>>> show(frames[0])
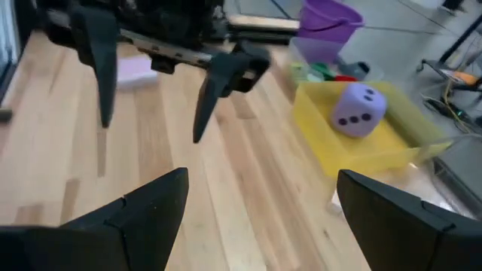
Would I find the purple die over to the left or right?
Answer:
right
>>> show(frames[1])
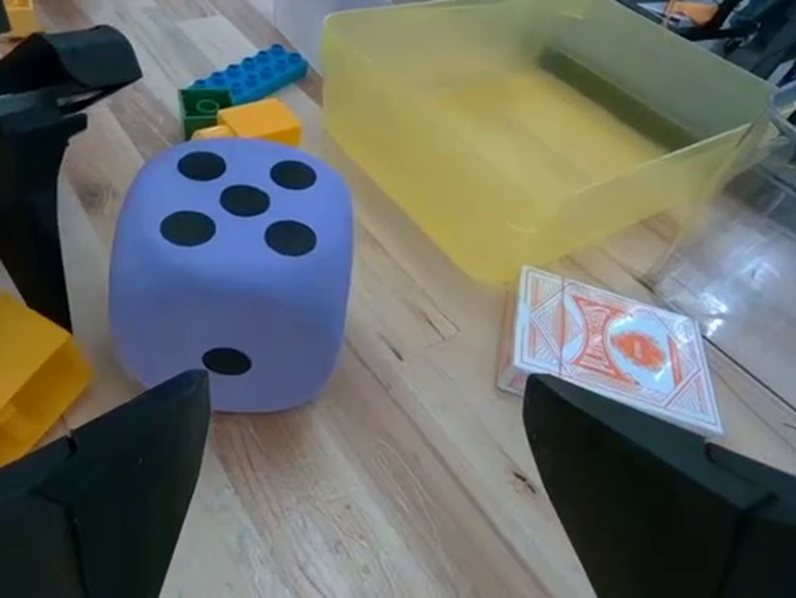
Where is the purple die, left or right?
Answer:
left
